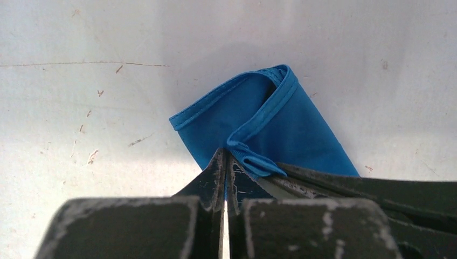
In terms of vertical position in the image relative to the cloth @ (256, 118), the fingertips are further down.
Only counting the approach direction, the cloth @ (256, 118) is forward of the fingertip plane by 1.3cm.
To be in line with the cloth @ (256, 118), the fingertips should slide 1.8cm to the right.
